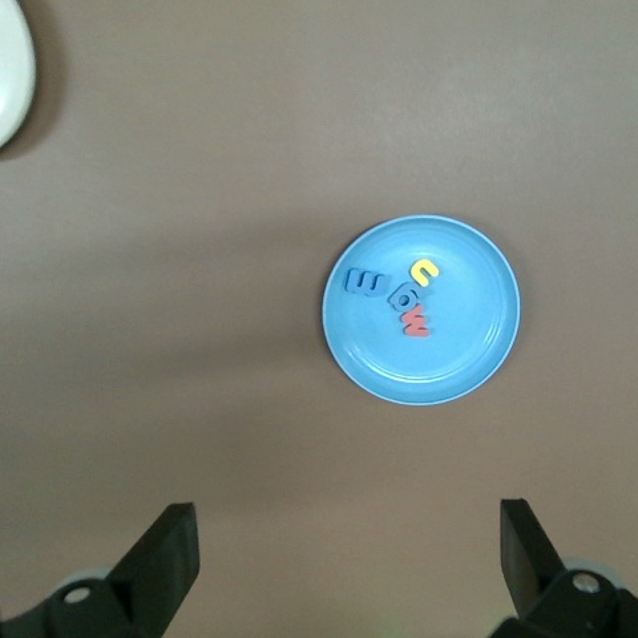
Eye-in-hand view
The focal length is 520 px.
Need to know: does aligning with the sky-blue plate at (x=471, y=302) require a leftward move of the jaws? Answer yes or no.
no

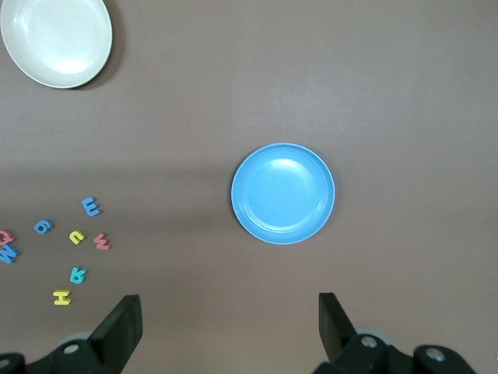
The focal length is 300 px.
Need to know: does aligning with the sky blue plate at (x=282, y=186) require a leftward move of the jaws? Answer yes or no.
no

